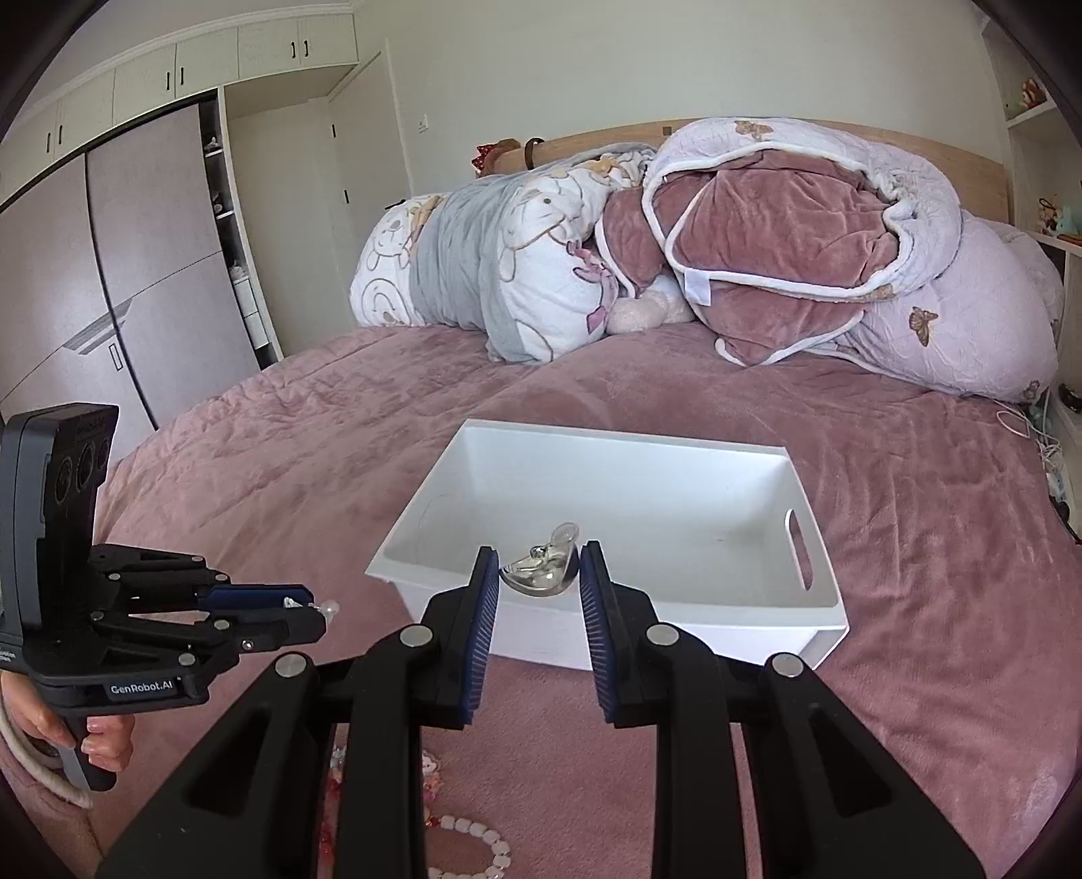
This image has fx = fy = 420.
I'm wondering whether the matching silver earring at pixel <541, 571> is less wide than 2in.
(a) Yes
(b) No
(a)
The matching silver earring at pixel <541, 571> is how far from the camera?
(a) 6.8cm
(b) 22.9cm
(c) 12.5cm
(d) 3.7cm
(c)
